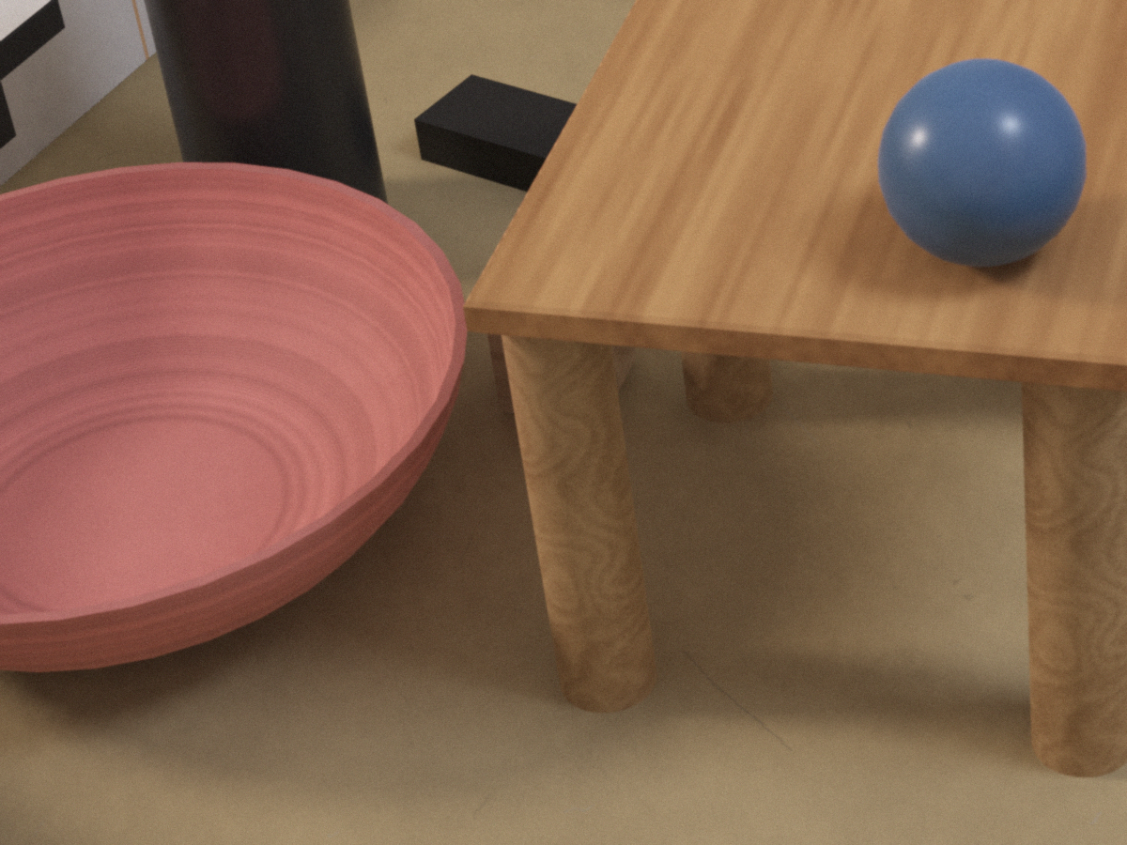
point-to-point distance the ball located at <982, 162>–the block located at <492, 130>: 11.7in
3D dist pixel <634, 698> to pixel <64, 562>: 6.0in
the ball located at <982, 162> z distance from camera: 20.5in
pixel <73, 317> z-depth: 29.2in
